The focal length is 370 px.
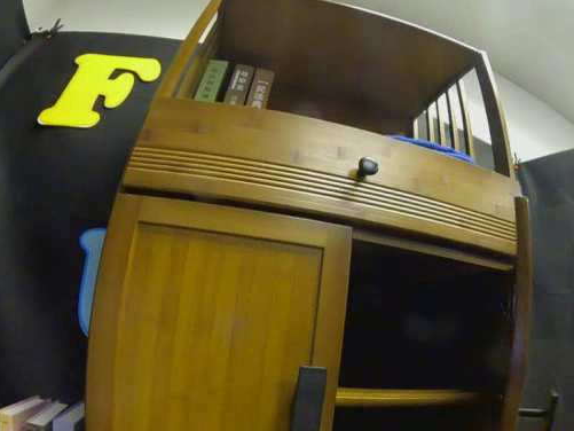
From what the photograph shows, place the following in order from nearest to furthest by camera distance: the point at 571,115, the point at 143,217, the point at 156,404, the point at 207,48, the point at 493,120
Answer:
the point at 156,404
the point at 143,217
the point at 493,120
the point at 207,48
the point at 571,115

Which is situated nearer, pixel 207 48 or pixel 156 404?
pixel 156 404

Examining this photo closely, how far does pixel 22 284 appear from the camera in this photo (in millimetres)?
672

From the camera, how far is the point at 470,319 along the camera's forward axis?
54.1 centimetres

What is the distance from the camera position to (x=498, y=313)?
0.473m

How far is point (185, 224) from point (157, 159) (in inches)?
3.95

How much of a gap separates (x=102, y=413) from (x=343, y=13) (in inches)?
34.15

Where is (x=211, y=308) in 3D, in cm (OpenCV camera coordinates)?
(-8.0, 10.8, 36.2)

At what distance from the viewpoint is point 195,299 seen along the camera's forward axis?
14.24 inches

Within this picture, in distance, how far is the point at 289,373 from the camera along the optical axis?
35.3 cm

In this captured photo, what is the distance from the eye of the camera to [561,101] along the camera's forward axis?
182.6 centimetres

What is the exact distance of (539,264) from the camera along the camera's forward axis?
1123mm

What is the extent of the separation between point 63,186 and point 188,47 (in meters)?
0.501

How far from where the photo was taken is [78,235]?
0.762m

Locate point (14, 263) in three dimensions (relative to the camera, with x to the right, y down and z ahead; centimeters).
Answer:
(-63.7, 8.3, 67.8)

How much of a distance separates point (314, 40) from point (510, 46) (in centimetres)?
160.1

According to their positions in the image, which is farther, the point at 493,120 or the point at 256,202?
the point at 493,120

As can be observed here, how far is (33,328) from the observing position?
2.130ft

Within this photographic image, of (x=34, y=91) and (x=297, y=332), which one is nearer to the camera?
(x=297, y=332)

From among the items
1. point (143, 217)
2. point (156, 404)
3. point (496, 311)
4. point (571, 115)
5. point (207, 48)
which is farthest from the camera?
point (571, 115)

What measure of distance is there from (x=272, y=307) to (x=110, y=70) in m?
0.987

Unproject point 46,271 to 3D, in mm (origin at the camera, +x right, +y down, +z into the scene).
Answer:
(-555, 112, 705)

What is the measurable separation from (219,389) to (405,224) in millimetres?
309
